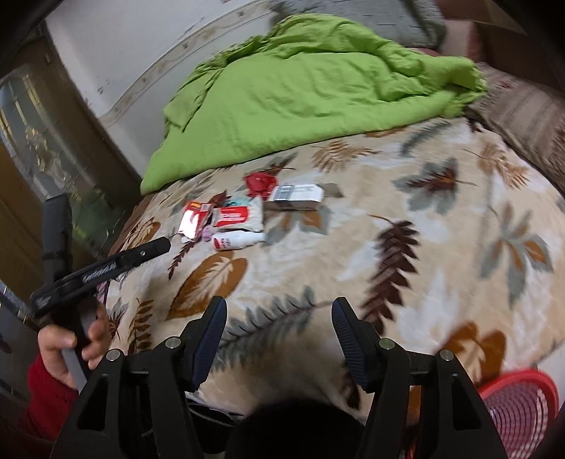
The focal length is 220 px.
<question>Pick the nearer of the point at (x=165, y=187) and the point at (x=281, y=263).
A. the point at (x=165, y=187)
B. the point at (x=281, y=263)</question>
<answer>B</answer>
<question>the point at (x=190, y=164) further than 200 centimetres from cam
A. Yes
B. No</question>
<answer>B</answer>
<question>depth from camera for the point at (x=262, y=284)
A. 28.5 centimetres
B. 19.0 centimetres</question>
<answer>A</answer>
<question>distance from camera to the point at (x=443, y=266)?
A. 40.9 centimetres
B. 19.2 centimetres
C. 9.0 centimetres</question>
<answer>B</answer>
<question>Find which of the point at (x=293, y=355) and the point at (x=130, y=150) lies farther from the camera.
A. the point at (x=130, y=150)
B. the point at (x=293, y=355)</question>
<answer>A</answer>
